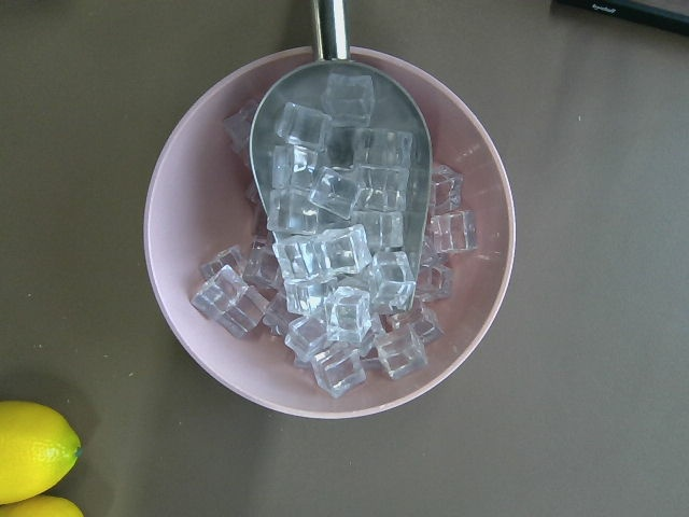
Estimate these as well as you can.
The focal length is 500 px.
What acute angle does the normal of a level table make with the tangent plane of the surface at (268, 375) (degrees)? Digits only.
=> 11
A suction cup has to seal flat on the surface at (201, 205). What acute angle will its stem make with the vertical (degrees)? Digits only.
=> 70
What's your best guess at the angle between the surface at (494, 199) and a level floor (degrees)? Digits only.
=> 76
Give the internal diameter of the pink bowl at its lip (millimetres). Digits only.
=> 194
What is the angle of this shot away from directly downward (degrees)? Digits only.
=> 4
